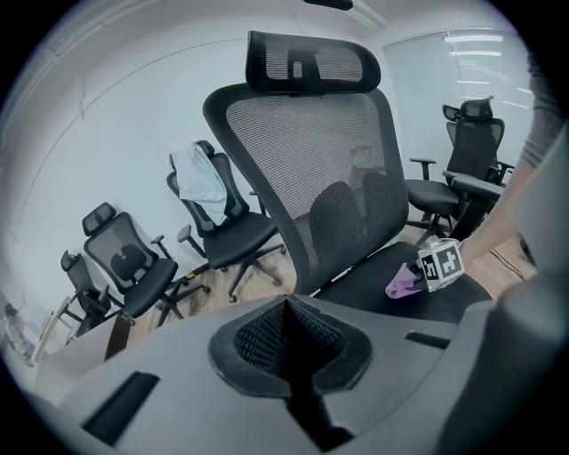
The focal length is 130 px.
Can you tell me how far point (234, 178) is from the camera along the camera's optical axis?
104.4 centimetres

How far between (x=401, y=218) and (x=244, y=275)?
1174 mm

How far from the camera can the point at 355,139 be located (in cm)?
27.4

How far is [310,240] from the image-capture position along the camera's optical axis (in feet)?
0.91

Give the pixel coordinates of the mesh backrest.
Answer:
[311,160]

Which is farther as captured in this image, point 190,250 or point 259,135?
point 190,250

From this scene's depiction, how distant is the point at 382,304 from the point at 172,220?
1489 millimetres

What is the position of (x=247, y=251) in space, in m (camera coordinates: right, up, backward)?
(-0.214, -0.130, -0.764)

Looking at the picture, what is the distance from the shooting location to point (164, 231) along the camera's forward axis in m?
0.99

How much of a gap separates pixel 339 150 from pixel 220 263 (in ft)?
2.45

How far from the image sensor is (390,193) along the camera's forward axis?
1.077ft

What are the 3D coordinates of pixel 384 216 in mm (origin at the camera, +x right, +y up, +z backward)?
(294, 39, -340)

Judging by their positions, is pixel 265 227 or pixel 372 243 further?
pixel 265 227

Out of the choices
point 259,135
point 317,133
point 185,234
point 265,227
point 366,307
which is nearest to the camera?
point 259,135

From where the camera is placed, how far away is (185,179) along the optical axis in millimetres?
804

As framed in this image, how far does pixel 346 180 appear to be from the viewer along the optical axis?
286 mm

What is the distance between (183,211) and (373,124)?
137.1 cm

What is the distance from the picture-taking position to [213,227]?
1.02 m
